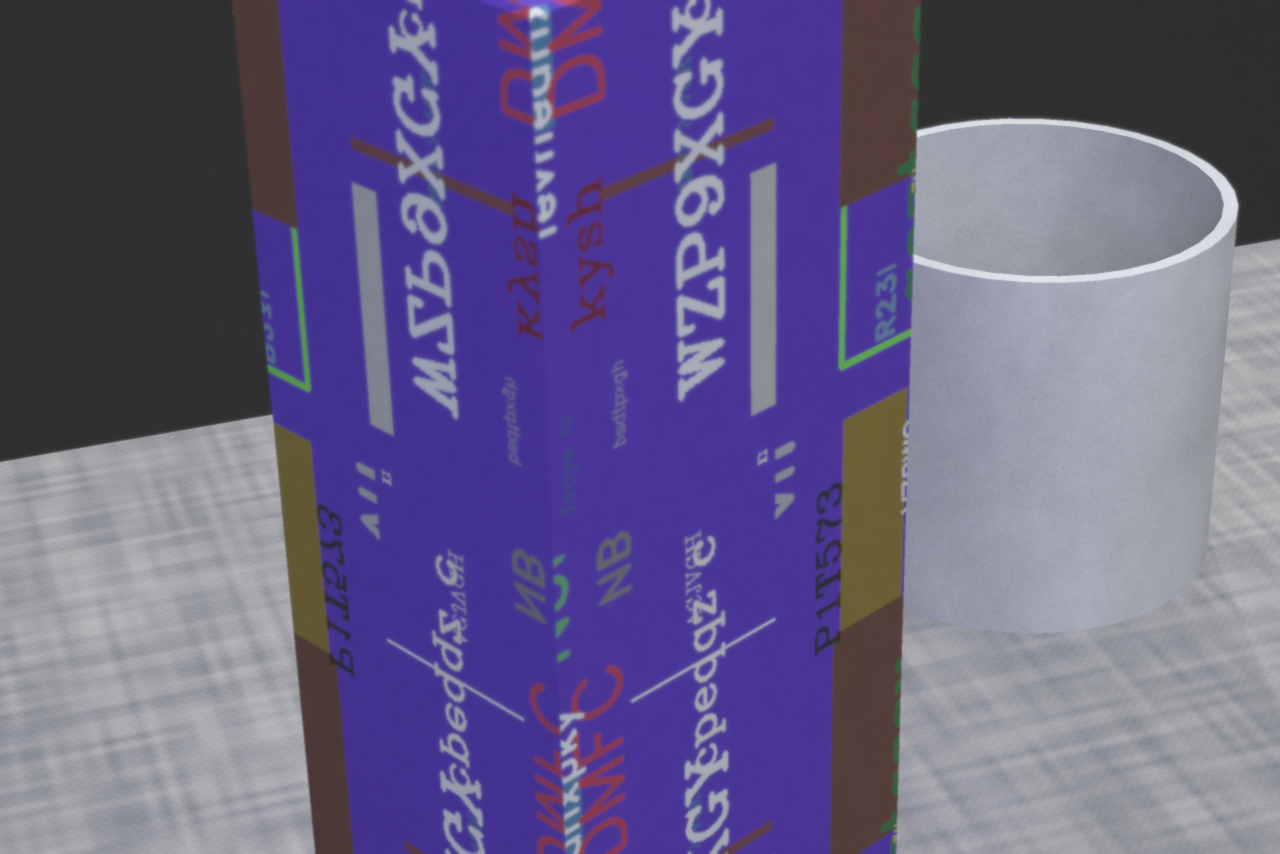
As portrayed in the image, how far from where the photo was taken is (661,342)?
0.391m

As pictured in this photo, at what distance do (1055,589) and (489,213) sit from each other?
25.6cm

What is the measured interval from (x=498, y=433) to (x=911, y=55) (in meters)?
0.085

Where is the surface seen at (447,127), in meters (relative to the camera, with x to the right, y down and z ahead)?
(-0.026, -0.040, 0.372)

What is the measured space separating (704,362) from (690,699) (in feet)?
0.187

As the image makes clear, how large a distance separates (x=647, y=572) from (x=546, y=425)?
0.121 ft

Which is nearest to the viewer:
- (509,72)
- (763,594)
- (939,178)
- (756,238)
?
(509,72)

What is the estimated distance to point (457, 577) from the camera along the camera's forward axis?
1.343ft

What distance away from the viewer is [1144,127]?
108.19 inches

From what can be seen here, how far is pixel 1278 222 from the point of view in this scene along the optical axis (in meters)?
2.544

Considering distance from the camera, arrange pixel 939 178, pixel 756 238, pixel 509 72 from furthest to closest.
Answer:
pixel 939 178
pixel 756 238
pixel 509 72

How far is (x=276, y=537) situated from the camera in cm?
64.2

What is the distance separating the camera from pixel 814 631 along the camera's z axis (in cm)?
44.2

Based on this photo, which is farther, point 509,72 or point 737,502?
point 737,502

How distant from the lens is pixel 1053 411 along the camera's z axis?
1.880ft

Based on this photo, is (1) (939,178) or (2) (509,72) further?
(1) (939,178)

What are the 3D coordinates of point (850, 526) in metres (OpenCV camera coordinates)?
(0.033, 0.016, 0.439)

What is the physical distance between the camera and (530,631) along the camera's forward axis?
1.313ft

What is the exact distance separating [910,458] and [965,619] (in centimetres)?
3.9

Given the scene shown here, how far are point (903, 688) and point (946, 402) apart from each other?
0.061m

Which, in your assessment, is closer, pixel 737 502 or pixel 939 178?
pixel 737 502

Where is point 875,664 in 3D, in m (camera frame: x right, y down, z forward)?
(0.039, 0.039, 0.457)

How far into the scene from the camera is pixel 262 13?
394 millimetres
